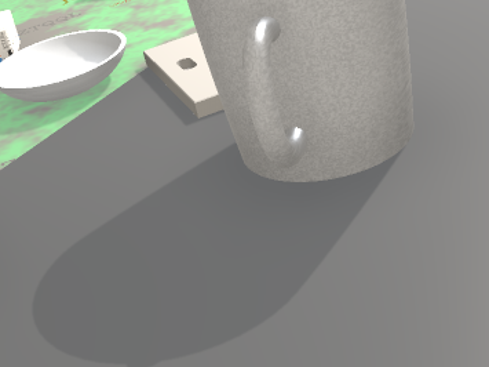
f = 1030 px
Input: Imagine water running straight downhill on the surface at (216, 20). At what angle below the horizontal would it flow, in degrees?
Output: 87
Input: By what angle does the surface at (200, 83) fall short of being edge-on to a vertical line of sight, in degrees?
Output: 90
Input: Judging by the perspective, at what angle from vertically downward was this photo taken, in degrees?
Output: 62
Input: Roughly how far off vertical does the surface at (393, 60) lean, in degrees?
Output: 5
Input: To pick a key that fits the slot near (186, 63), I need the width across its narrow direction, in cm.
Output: 0.8
